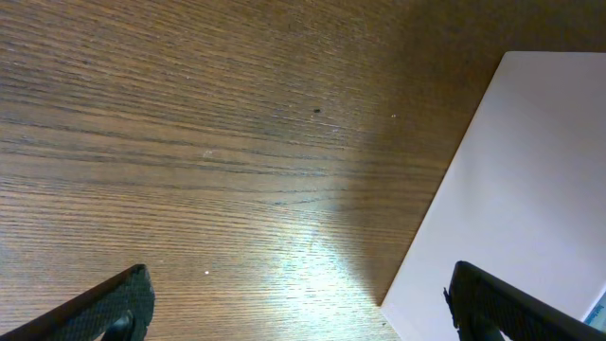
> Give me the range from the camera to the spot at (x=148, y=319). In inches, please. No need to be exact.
That's 4 inches.
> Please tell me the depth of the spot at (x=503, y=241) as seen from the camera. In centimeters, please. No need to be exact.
Estimated at 16 centimeters.
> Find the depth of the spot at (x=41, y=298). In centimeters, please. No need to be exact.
14 centimeters from the camera.
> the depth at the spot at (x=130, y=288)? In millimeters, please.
It's roughly 83 millimeters from the lens.
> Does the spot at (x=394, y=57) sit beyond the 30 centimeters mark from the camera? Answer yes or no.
No
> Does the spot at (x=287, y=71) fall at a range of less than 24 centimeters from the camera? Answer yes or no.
Yes
